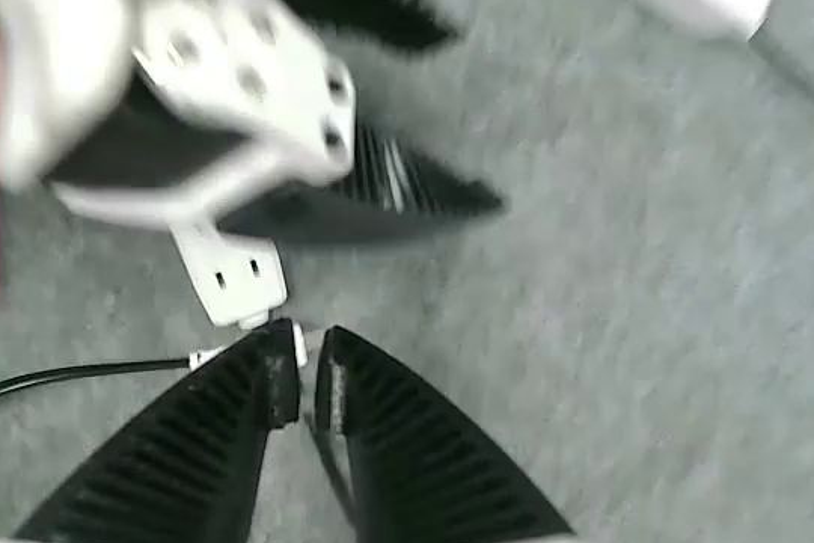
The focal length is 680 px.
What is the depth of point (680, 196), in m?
0.303
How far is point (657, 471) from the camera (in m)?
0.321
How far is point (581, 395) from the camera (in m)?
0.304
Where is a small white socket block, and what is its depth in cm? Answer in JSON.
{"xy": [229, 275], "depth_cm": 23.9}
